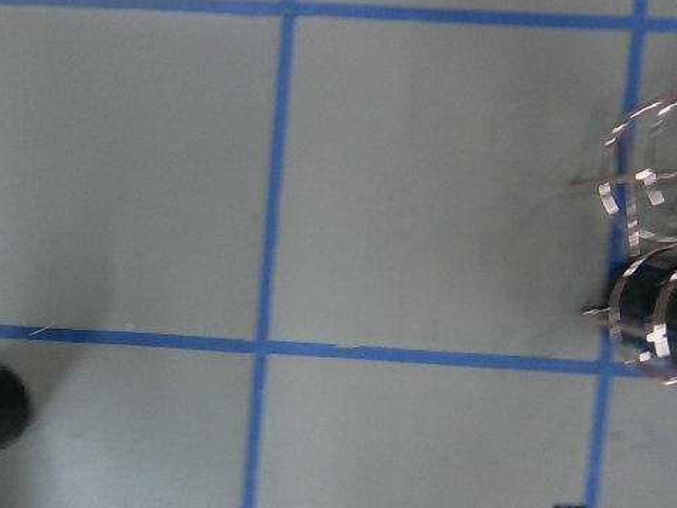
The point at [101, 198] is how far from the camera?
The point at [101, 198] is at a depth of 46.8 centimeters.
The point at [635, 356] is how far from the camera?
The point at [635, 356] is at a depth of 46.0 centimeters.
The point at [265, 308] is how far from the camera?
The point at [265, 308] is at a depth of 47.1 centimeters.
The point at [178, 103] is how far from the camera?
The point at [178, 103] is at a depth of 46.8 centimeters.
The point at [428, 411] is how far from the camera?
The point at [428, 411] is at a depth of 47.3 centimeters.
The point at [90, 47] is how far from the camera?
The point at [90, 47] is at a depth of 46.6 centimeters.
